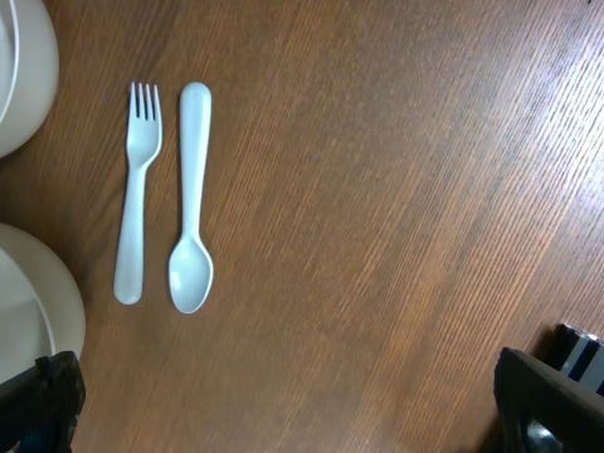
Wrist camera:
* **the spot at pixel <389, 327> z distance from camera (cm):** 30
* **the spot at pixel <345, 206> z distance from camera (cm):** 28
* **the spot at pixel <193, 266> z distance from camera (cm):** 29
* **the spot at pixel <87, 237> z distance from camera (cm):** 30
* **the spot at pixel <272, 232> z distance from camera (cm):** 29
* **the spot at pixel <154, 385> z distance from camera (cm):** 32
